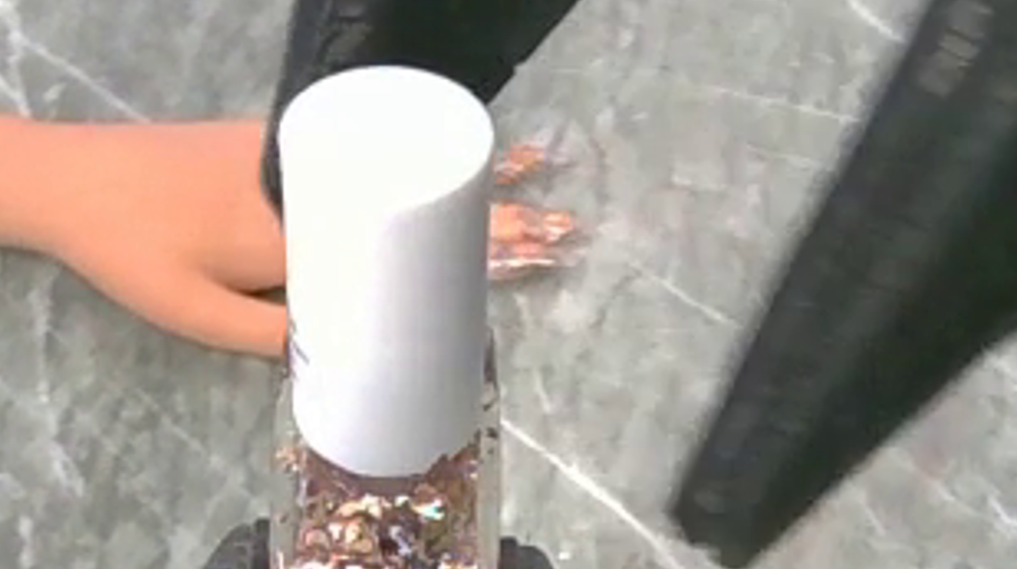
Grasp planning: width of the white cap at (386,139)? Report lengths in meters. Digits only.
0.014
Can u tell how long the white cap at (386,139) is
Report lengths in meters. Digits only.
0.031
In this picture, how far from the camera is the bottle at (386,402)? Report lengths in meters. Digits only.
0.108
